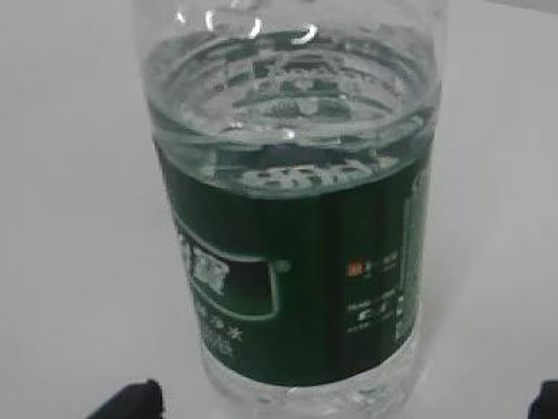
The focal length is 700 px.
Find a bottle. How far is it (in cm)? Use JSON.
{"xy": [290, 58], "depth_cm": 13.1}
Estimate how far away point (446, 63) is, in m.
0.348
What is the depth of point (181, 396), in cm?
19.3
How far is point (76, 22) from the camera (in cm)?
37.7
